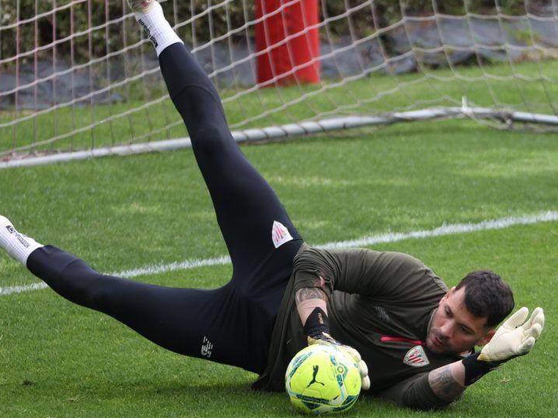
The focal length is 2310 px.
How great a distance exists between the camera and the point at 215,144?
373 inches

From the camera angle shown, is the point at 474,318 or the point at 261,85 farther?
the point at 261,85

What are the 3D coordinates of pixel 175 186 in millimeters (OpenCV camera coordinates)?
(-742, -160, 16515)

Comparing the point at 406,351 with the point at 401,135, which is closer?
the point at 406,351

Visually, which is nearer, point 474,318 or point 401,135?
point 474,318

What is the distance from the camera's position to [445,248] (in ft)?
44.0

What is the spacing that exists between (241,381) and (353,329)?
32.8 inches

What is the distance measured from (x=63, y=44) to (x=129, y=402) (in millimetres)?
17799

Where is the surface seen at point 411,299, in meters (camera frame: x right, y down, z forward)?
(0.49, 0.33, 8.49)

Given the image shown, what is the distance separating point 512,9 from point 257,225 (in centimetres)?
2394

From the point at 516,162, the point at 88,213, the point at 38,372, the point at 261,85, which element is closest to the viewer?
the point at 38,372

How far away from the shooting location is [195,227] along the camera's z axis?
47.8ft

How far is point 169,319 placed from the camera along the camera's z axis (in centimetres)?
881

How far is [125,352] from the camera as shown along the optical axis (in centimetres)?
991

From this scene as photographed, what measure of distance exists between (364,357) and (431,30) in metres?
21.7

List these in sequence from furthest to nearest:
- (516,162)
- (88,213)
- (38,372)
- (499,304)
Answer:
(516,162) > (88,213) > (38,372) > (499,304)

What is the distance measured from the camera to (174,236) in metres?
14.1

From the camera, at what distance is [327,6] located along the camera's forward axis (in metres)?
30.5

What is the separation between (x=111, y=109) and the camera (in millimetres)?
21478

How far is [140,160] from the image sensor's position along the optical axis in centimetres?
1808

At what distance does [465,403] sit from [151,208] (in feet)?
23.1

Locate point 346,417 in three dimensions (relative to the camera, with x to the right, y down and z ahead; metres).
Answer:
(0.23, 0.73, 8.09)

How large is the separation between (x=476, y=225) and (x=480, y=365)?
21.4 feet
